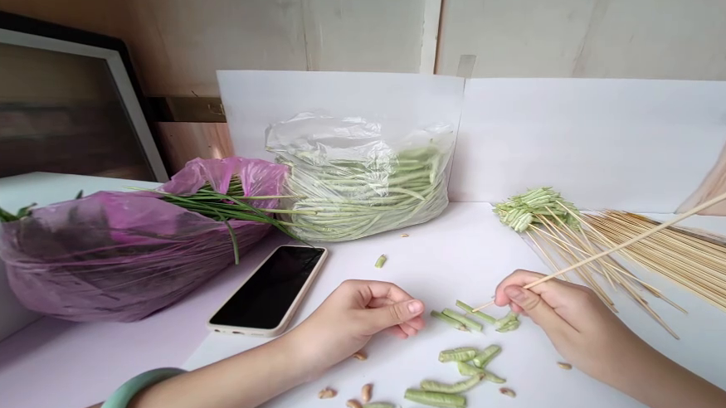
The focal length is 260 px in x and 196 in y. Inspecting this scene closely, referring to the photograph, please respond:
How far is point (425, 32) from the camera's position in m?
0.427

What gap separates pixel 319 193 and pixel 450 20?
0.489 m

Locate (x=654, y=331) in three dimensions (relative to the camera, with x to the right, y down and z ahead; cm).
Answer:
(31.1, 18.0, 27.1)

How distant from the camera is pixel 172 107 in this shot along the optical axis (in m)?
0.638

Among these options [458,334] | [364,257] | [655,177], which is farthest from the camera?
[655,177]

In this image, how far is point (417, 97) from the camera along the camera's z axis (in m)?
0.491

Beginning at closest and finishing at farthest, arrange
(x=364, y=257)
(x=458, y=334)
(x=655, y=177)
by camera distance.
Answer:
(x=458, y=334) → (x=364, y=257) → (x=655, y=177)

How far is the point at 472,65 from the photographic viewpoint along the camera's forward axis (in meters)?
0.455

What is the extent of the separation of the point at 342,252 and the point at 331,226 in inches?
2.25

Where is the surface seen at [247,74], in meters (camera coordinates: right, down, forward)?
(-0.238, -0.358, 0.517)

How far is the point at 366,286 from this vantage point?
25.5 centimetres

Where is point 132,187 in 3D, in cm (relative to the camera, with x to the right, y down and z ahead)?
(-33.4, -3.5, 40.3)

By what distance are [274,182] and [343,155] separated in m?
0.123

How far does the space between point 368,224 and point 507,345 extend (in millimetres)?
252

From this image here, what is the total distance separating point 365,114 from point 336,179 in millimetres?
226

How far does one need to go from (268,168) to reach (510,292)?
0.361m

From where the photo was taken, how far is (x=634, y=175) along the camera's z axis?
1.722ft

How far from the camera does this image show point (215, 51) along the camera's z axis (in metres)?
0.519

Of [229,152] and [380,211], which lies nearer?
[380,211]

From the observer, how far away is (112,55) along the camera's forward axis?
488 millimetres

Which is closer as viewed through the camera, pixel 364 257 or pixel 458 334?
pixel 458 334

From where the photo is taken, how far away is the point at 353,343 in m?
0.216

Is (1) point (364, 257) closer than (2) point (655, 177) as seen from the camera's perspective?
Yes
